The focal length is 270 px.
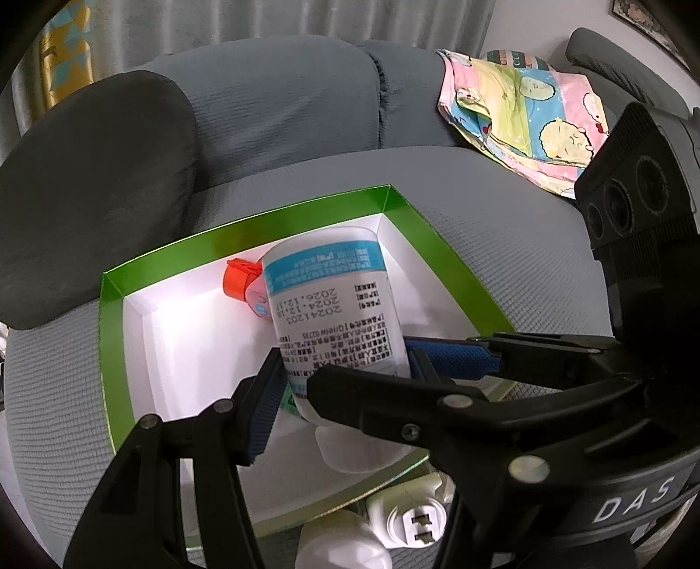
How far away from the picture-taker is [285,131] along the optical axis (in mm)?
376

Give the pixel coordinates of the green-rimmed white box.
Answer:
(112, 289)

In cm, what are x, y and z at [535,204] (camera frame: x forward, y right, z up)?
(45.1, 38.6, 17.3)

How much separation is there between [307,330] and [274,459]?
0.134 m

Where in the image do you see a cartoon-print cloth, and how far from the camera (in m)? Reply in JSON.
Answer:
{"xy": [525, 118], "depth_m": 0.522}

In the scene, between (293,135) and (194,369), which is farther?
(293,135)

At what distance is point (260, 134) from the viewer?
0.356 m

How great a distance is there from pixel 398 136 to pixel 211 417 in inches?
21.87

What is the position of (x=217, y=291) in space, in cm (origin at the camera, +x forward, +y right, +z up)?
(22.8, -12.5, -0.5)

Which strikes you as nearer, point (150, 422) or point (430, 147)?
point (150, 422)

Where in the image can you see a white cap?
[341, 547]

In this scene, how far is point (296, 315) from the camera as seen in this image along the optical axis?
0.305 ft

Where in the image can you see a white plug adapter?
(407, 517)

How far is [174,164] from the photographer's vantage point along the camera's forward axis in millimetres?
183

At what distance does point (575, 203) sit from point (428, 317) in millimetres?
674

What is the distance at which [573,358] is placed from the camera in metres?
0.080

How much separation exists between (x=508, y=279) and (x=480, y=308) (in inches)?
5.54

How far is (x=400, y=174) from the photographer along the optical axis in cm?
39.4

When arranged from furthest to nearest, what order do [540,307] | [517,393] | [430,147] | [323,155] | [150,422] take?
[430,147] → [323,155] → [540,307] → [517,393] → [150,422]

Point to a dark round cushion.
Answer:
[92, 184]

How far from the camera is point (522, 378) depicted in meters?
0.100

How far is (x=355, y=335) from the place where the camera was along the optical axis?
0.293ft
